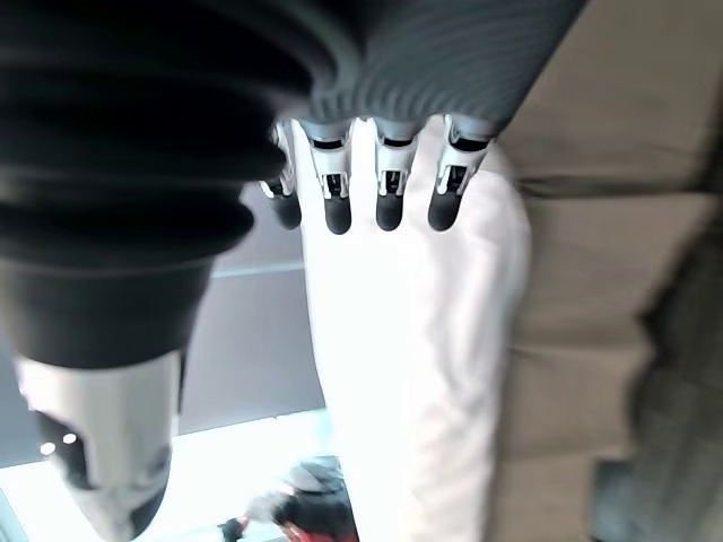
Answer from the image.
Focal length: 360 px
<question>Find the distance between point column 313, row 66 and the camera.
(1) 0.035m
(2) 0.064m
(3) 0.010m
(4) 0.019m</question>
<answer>2</answer>
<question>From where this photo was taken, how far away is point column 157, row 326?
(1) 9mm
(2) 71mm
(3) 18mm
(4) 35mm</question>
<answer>2</answer>
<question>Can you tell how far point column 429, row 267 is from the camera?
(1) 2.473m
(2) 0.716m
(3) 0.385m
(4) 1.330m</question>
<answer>3</answer>
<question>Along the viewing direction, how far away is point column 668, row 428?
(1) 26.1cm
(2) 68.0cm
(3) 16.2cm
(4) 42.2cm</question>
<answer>2</answer>
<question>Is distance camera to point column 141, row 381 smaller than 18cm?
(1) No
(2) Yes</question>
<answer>2</answer>
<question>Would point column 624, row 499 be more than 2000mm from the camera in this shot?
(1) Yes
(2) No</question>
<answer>2</answer>
